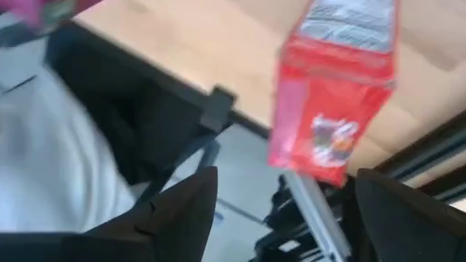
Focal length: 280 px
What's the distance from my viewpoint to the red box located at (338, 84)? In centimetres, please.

10.5 centimeters.

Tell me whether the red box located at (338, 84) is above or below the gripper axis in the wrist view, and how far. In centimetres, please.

Up by 3.4 centimeters.

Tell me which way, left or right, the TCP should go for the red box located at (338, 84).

Right.

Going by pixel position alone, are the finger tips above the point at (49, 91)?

No.

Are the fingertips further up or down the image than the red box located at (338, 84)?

Down.

